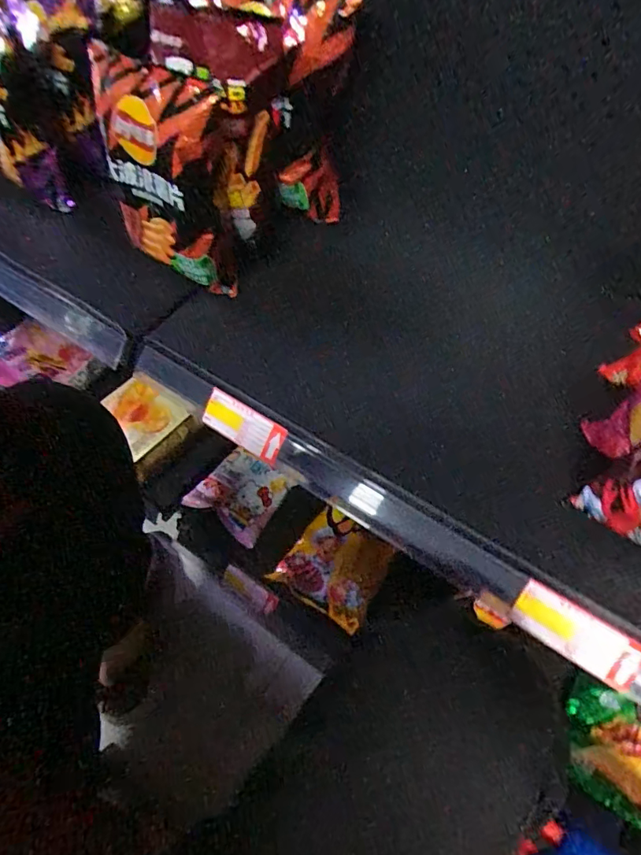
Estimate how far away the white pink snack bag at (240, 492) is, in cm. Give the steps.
Edge pixels: (289, 468), (237, 542)
True size ~ 13.6 cm
Size in pixels = sqrt((289 - 237)**2 + (542 - 468)**2) = 90 px
Focal length ~ 510 px
Depth = focal length * true size / size in pixels = 510 * 13.6 / 90 = 77.1 cm
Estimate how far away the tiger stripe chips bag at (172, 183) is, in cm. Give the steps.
Edge pixels: (94, 40), (234, 296)
True size ~ 30.5 cm
Size in pixels = sqrt((234 - 94)**2 + (296 - 40)**2) = 292 px
Depth = focal length * true size / size in pixels = 510 * 30.5 / 292 = 53.3 cm
